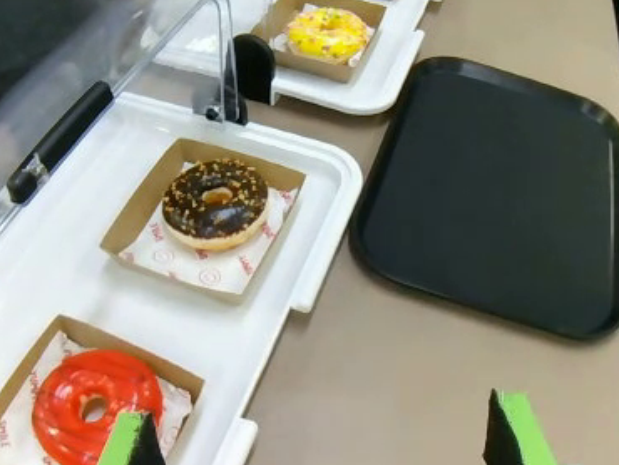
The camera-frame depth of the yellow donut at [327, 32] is 68 cm.
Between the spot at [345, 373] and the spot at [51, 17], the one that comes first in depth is the spot at [345, 373].
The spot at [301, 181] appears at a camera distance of 55 cm.
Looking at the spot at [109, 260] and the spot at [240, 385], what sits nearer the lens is the spot at [240, 385].
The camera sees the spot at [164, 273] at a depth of 48 cm.
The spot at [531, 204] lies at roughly 58 cm from the camera.
